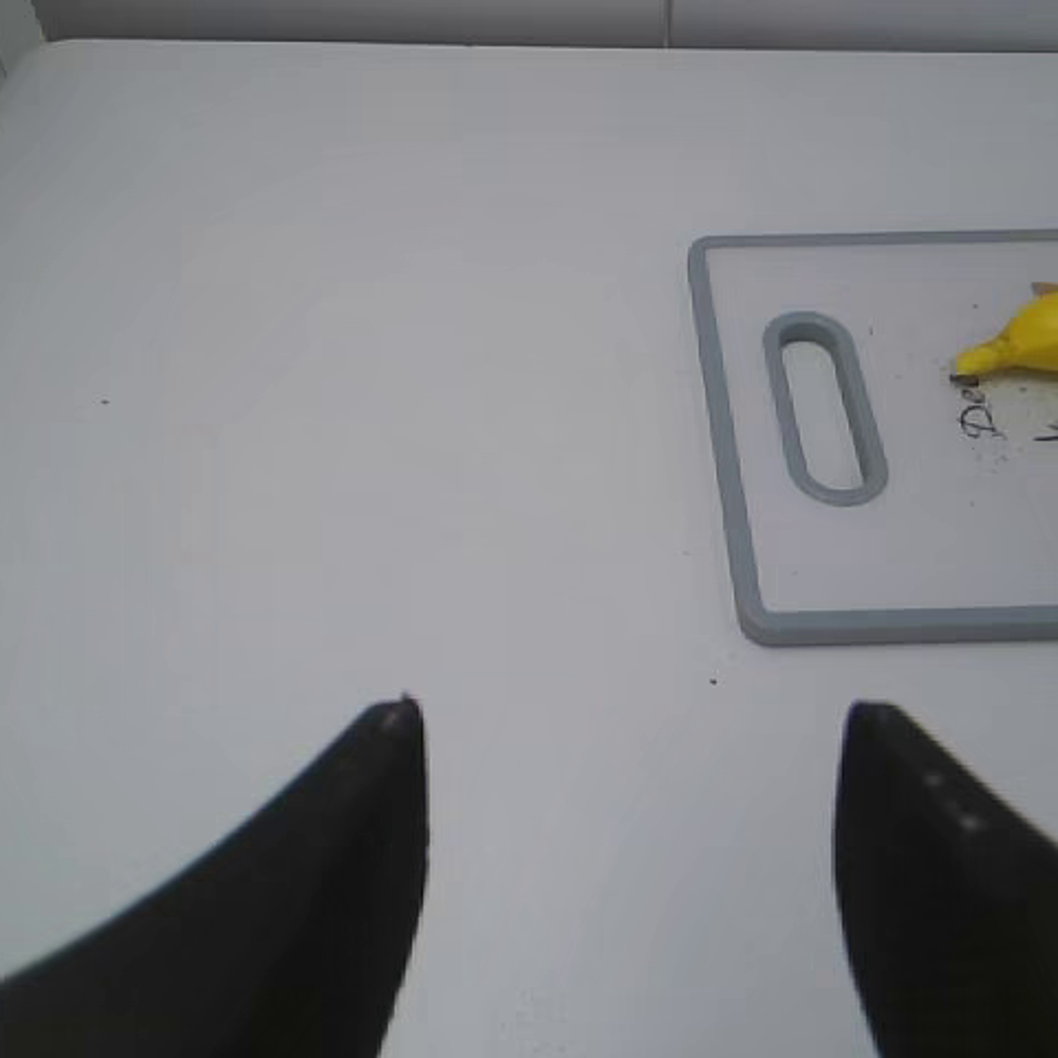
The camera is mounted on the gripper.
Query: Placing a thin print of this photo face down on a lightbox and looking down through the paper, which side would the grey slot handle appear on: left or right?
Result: Left
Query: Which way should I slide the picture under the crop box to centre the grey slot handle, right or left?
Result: Left
